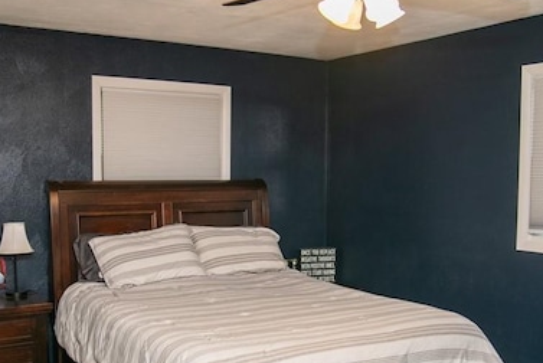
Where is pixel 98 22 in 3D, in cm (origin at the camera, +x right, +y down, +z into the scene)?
(-105, -96, 400)

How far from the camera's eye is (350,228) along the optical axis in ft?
16.9

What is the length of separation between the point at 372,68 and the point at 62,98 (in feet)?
7.43

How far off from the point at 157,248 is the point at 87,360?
0.89m

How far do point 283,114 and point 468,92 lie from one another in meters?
1.54

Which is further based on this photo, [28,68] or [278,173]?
[278,173]

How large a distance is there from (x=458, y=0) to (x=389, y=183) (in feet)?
5.31

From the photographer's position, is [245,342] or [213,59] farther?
[213,59]

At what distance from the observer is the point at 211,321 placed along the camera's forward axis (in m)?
2.93

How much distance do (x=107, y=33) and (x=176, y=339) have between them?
8.06 ft

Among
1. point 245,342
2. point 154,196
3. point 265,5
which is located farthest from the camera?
point 154,196

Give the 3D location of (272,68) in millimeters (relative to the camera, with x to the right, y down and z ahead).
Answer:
(12, -879, 5115)

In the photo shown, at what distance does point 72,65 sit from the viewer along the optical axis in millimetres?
4305

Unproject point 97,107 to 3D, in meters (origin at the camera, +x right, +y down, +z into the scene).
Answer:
(-1.17, -0.49, 4.38)

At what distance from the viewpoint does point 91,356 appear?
3.25 metres

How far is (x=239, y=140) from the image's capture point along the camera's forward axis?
4.98 meters

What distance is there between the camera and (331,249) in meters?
5.14

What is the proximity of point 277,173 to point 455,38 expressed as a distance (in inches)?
66.5

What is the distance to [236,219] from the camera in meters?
4.76

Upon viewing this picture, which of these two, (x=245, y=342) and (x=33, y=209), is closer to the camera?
(x=245, y=342)

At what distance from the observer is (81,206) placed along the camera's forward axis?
13.7 feet

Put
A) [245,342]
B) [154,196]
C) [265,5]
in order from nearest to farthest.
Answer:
[245,342] → [265,5] → [154,196]

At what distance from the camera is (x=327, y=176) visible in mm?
5403
